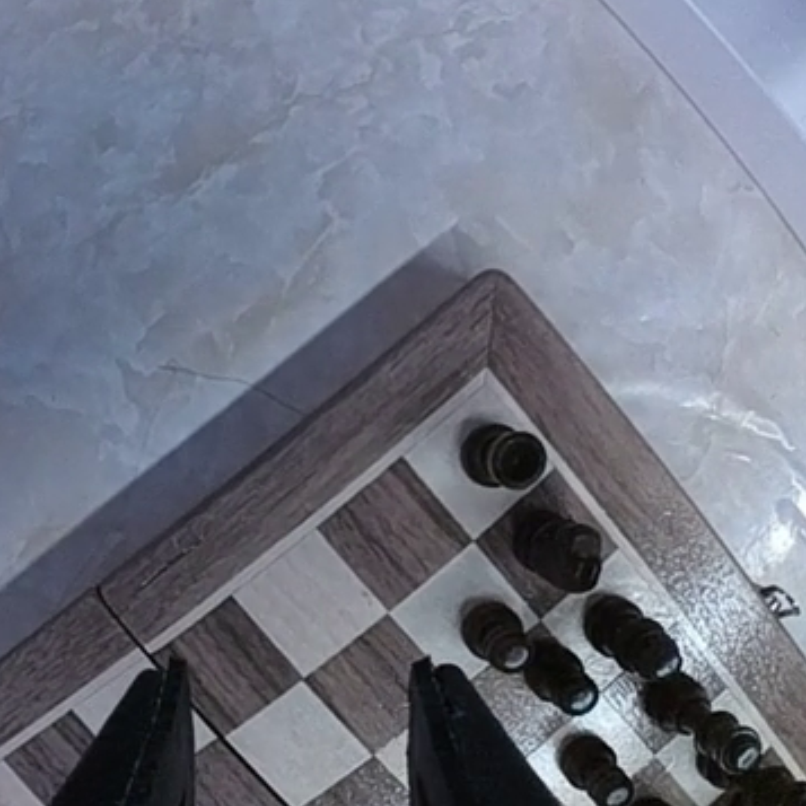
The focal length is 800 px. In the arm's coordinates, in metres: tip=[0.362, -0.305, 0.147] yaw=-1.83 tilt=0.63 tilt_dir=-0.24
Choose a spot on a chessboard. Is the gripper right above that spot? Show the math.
Chessboard: pixel (335, 565)
Spot straight below the gripper: (305, 570)
Error right in the picture: about 0.008 m
Error up in the picture: about 0.001 m
Picture right, in the arm's axes = (cos(yaw), sin(yaw)) = (cos(-1.83), sin(-1.83)) = (-0.256, -0.967)
Picture up, in the arm's axes = (-sin(yaw), cos(yaw)) = (0.967, -0.256)
Move = error right * picture right + error up * picture up = 0.008 * (-0.256, -0.967) + 0.001 * (0.967, -0.256) = (-0.001, -0.008) m
Target = tip + move = (0.362, -0.305) + (-0.001, -0.008) = (0.361, -0.313) m
Distance to move = sqrt((-0.001)^2 + (-0.008)^2) = 0.008 m
Lined up (within 0.02 m)? 0.008 < 0.02, so yes
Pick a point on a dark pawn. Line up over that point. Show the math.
Dark pawn: pixel (590, 761)
Spot straight below the gripper: (305, 570)
Error right in the picture: about 0.077 m
Error up in the picture: about -0.059 m
Picture right, in the arm's axes = (cos(yaw), sin(yaw)) = (cos(-1.83), sin(-1.83)) = (-0.256, -0.967)
Picture up, in the arm's axes = (-sin(yaw), cos(yaw)) = (0.967, -0.256)
Move = error right * picture right + error up * picture up = 0.077 * (-0.256, -0.967) + (-0.059) * (0.967, -0.256) = (-0.077, -0.059) m
Target = tip + move = (0.362, -0.305) + (-0.077, -0.059) = (0.285, -0.364) m
Distance to move = sqrt((-0.077)^2 + (-0.059)^2) = 0.097 m
Lined up before the move (within 0.02 m)? 0.097 >= 0.02, so no
